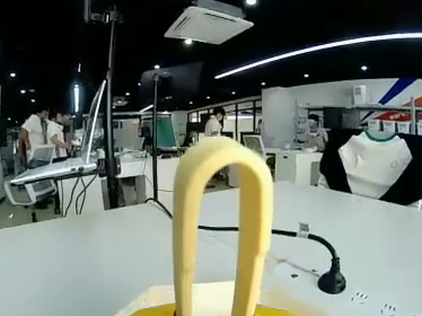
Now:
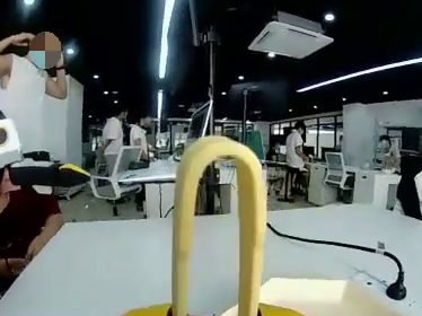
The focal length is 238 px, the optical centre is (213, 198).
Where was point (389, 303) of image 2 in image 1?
[325, 300]
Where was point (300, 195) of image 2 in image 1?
[221, 181]
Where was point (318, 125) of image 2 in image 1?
[237, 111]
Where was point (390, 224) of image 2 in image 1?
[317, 201]
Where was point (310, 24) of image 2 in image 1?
[230, 8]
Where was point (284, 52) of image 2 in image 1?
[202, 38]
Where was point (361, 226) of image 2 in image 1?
[284, 207]
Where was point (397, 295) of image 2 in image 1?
[334, 287]
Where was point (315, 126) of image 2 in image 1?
[233, 112]
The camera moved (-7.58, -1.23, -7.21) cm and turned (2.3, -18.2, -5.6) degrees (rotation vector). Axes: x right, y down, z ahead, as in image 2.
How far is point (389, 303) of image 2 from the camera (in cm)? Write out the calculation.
Same point in image 1: (325, 300)
Lens distortion: too large to triangulate
Depth by eye ≈ 25.4 cm
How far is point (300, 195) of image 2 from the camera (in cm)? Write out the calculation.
Same point in image 1: (221, 181)
Lens distortion: too large to triangulate
Depth by eye ≈ 464.2 cm
